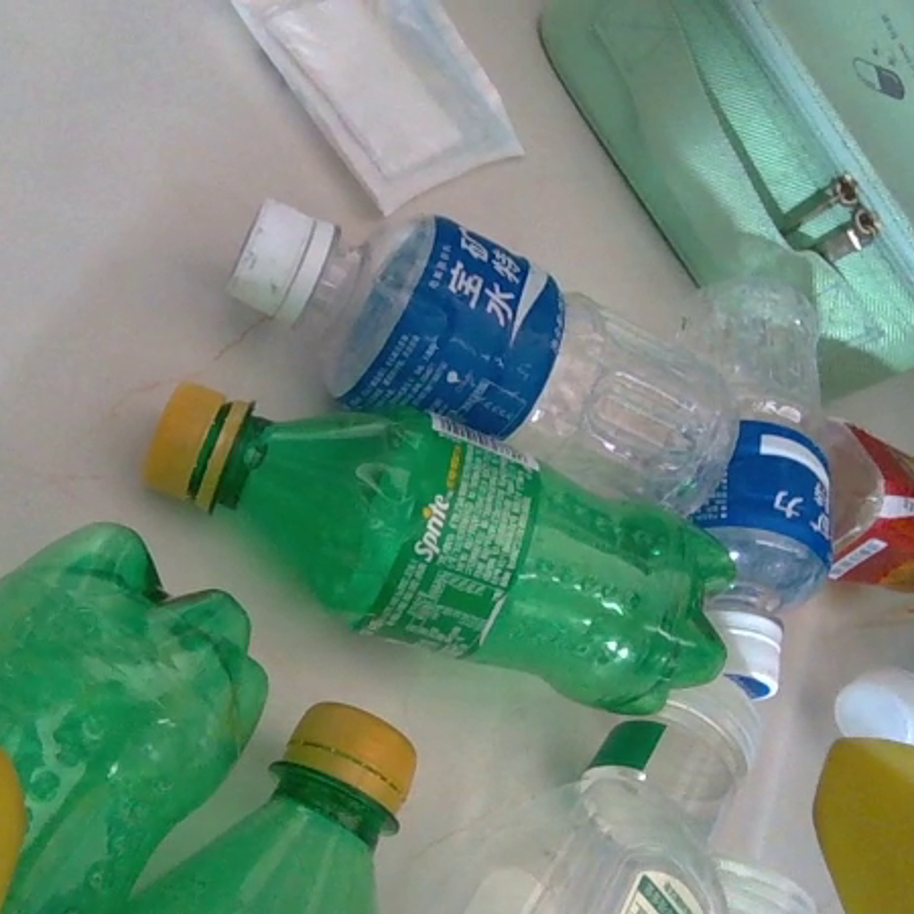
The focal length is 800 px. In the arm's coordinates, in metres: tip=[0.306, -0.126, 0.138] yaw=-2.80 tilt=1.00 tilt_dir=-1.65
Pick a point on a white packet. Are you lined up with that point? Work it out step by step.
White packet: pixel (382, 72)
Where the gripper would land if it went straight down: (199, 810)
Gap right in the image ≈ 0.054 m
Gap up in the image ≈ 0.275 m
Image right, in the arm's axes = (cos(yaw), sin(yaw)) = (cos(-2.80), sin(-2.80)) = (-0.942, -0.335)
Image up, in the arm's axes = (-sin(yaw), cos(yaw)) = (0.335, -0.942)
Move = gap right × image right + gap up × image up = 0.054 × (-0.942, -0.335) + 0.275 × (0.335, -0.942) = (0.041, -0.277) m
Goal = tip + move = (0.306, -0.126) + (0.041, -0.277) = (0.347, -0.403) m
Distance to move = √(0.041² + (-0.277)²) = 0.280 m
Lined up (within 0.02 m)? 0.280 ≥ 0.02, so no
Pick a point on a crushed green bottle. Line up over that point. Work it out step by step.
Crushed green bottle: pixel (120, 691)
Where the gripper would land if it went straight down: (199, 810)
Gap right in the image ≈ -0.021 m
Gap up in the image ≈ 0.019 m
Image right, in the arm's axes = (cos(yaw), sin(yaw)) = (cos(-2.80), sin(-2.80)) = (-0.942, -0.335)
Image up, in the arm's axes = (-sin(yaw), cos(yaw)) = (0.335, -0.942)
Move = gap right × image right + gap up × image up = -0.021 × (-0.942, -0.335) + 0.019 × (0.335, -0.942) = (0.026, -0.011) m
Goal = tip + move = (0.306, -0.126) + (0.026, -0.011) = (0.332, -0.137) m
Distance to move = √(0.026² + (-0.011)²) = 0.028 m
Already lined up (within 0.02 m)? 0.028 ≥ 0.02, so no
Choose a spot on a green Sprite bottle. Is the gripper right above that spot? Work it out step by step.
Green Sprite bottle: pixel (453, 547)
Where the gripper would land if it went straight down: (199, 810)
Gap right in the image ≈ 0.052 m
Gap up in the image ≈ 0.059 m
Image right, in the arm's axes = (cos(yaw), sin(yaw)) = (cos(-2.80), sin(-2.80)) = (-0.942, -0.335)
Image up, in the arm's axes = (-sin(yaw), cos(yaw)) = (0.335, -0.942)
Move = gap right × image right + gap up × image up = 0.052 × (-0.942, -0.335) + 0.059 × (0.335, -0.942) = (-0.029, -0.073) m
Goal = tip + move = (0.306, -0.126) + (-0.029, -0.073) = (0.277, -0.199) m
Distance to move = √((-0.029)² + (-0.073)²) = 0.079 m
Lined up (within 0.02 m)? 0.079 ≥ 0.02, so no
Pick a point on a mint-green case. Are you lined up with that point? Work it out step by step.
Mint-green case: pixel (734, 110)
Where the gripper would land if it went straight down: (199, 810)
Gap right in the image ≈ 0.193 m
Gap up in the image ≈ 0.277 m
Image right, in the arm's axes = (cos(yaw), sin(yaw)) = (cos(-2.80), sin(-2.80)) = (-0.942, -0.335)
Image up, in the arm's axes = (-sin(yaw), cos(yaw)) = (0.335, -0.942)
Move = gap right × image right + gap up × image up = 0.193 × (-0.942, -0.335) + 0.277 × (0.335, -0.942) = (-0.089, -0.326) m
Goal = tip + move = (0.306, -0.126) + (-0.089, -0.326) = (0.217, -0.452) m
Distance to move = √((-0.089)² + (-0.326)²) = 0.338 m
Lined up (within 0.02 m)? 0.338 ≥ 0.02, so no
